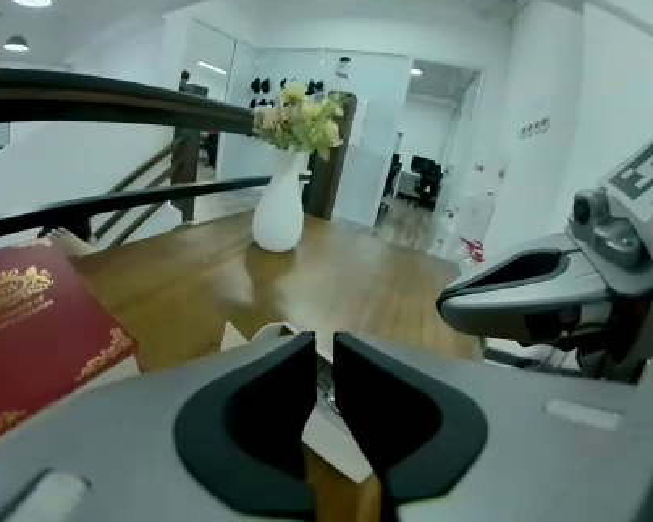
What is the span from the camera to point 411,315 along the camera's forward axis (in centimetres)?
38.2

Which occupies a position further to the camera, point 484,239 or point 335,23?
point 335,23

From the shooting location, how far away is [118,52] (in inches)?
74.93

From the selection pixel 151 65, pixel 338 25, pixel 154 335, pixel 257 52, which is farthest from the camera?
pixel 257 52

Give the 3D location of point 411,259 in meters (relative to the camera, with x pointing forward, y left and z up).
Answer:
(0.593, -0.211, 0.001)

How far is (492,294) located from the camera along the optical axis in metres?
0.134

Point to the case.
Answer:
(337, 442)

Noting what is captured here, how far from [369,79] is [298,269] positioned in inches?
129.85

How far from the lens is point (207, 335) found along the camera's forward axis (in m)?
0.261

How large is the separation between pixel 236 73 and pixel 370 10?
7.322ft

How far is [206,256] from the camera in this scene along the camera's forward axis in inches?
15.78

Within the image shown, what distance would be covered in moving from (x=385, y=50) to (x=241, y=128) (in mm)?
3092

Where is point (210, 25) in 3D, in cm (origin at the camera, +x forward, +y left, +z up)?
(214.4, 158.1, 314.0)

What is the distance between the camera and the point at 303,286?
0.395m

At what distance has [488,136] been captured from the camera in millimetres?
2292

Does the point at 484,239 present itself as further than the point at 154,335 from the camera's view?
Yes

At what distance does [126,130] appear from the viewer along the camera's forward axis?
136.7cm

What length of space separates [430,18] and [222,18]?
2.868 meters
